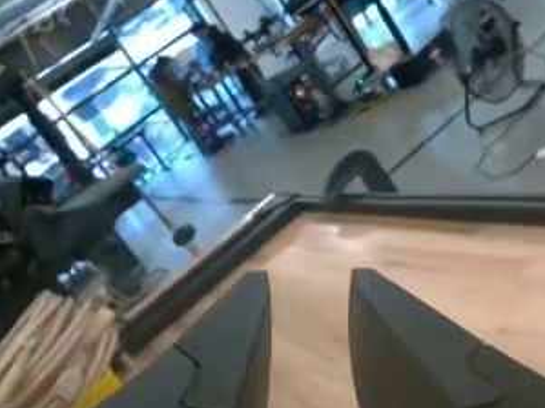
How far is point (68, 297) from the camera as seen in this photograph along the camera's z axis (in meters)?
0.573

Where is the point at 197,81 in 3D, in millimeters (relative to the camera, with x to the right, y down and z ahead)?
(-674, -1106, 5263)

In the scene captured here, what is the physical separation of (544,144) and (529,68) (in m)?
1.098

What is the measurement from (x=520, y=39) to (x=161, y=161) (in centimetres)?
326.0

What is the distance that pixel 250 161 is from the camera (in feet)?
16.834

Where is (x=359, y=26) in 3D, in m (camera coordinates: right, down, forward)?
(0.704, -1.439, 4.765)

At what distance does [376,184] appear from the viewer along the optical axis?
30.76 inches

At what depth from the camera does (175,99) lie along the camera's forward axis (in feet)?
17.427

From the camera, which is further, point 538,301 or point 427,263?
point 427,263

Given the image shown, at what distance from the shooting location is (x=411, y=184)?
10.043ft

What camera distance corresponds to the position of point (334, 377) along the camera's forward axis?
1.501ft

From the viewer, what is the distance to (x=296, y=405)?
456 millimetres

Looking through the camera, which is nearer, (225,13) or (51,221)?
(51,221)

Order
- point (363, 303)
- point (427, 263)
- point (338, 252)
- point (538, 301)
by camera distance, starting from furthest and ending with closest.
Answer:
point (338, 252)
point (427, 263)
point (538, 301)
point (363, 303)

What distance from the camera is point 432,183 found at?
115.34 inches

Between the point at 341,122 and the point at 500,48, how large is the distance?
6.472 feet

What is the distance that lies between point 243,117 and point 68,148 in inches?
145.24

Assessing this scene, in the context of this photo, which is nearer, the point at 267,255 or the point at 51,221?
the point at 51,221

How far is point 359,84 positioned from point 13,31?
307.9 centimetres

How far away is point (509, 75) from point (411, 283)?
2.956 metres

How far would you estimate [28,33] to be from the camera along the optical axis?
5179 millimetres

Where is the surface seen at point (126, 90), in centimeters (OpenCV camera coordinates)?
(-130.6, -102.0, 521.9)

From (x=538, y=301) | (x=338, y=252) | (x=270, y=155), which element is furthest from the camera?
(x=270, y=155)
